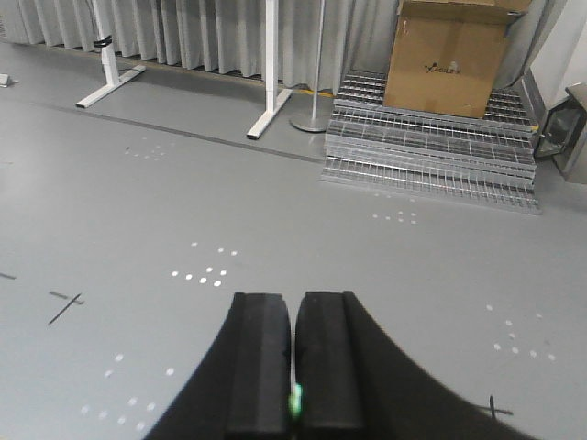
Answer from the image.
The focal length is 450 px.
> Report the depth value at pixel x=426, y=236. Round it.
roughly 177cm
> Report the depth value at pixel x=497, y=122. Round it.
roughly 215cm
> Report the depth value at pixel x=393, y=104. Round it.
roughly 221cm
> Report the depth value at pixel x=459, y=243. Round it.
roughly 175cm
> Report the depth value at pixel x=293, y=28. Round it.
roughly 268cm
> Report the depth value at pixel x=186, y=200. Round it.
roughly 188cm
